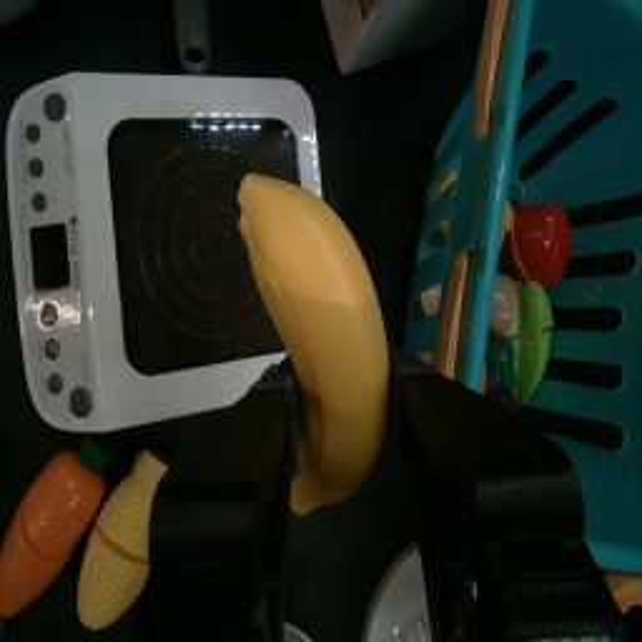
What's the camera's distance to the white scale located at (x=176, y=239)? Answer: approx. 23.9 centimetres
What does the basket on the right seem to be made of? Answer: Teal plastic
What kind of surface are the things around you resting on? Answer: A dark, black-looking surface
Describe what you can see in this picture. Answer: A black gripper holds a toy banana above a dark surface, with a white toy cooktop, a toy carrot and corn, and a teal basket of toy produce around it.
